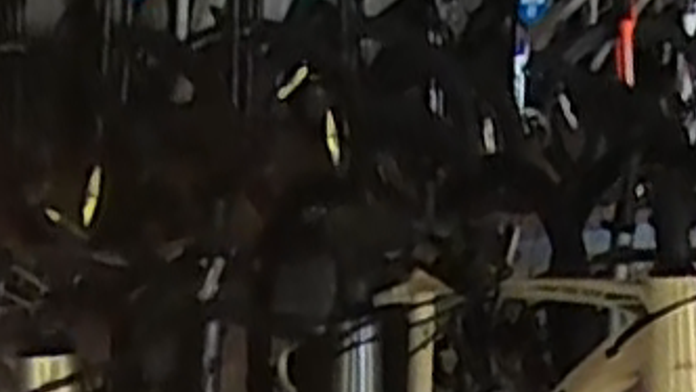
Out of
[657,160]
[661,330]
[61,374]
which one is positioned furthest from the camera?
[657,160]

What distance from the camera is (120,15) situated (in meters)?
2.90

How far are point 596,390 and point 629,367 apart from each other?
5.5 cm

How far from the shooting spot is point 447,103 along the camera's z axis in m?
2.84

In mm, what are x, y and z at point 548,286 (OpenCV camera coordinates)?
(218, 98, 1305)

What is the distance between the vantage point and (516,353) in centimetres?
207.0

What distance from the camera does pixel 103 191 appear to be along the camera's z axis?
2684 mm

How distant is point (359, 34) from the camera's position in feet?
9.63

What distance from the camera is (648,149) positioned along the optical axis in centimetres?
168.2

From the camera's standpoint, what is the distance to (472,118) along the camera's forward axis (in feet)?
9.51

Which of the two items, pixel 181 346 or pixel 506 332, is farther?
pixel 506 332

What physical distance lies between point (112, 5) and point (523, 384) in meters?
1.37

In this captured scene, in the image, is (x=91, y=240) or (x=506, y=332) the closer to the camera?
(x=506, y=332)

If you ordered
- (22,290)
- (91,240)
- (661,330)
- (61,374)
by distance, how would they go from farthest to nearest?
1. (91,240)
2. (661,330)
3. (61,374)
4. (22,290)

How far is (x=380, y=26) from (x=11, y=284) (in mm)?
2247

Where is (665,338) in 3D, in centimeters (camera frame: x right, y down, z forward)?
(30.1, 13.5, 113.3)

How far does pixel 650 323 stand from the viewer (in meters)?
1.13

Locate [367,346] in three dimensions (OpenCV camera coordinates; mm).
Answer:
(17, 130, 1039)

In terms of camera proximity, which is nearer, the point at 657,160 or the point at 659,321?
the point at 659,321

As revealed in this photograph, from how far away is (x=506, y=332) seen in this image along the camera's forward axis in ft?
6.82

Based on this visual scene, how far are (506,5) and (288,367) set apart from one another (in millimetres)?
1321

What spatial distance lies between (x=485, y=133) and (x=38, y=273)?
215.4 cm

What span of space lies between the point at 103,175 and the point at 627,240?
4.356ft
